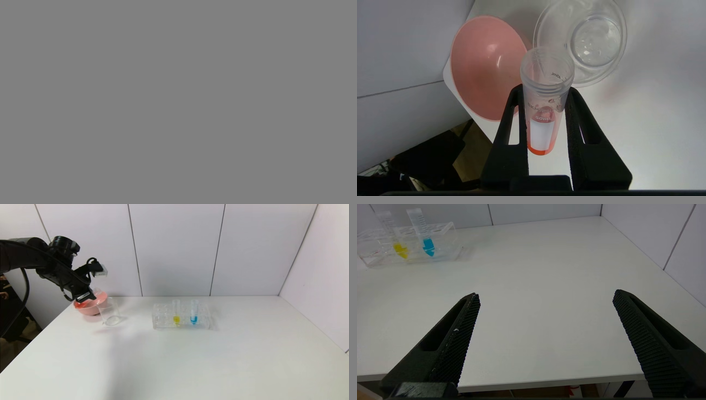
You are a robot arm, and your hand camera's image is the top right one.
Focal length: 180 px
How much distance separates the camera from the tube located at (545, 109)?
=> ~0.114 m
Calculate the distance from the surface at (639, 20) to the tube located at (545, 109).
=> ~0.185 m
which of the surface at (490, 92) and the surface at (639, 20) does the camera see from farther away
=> the surface at (490, 92)
